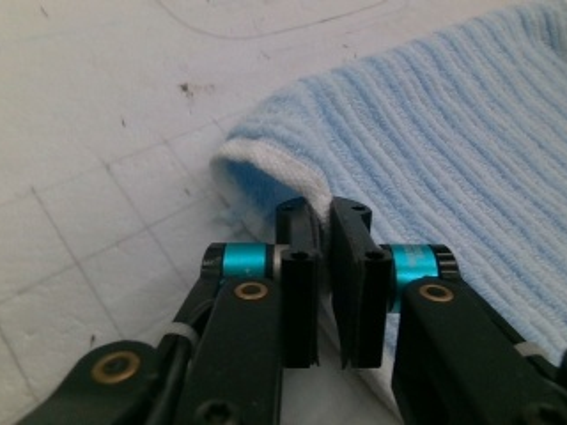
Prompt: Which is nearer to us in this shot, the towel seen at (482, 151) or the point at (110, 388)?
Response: point at (110, 388)

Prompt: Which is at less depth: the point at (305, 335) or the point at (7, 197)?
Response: point at (305, 335)

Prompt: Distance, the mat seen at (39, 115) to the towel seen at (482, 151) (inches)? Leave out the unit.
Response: 6.5

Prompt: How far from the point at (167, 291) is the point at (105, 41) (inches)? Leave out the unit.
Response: 3.8

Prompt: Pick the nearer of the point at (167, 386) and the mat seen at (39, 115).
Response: point at (167, 386)

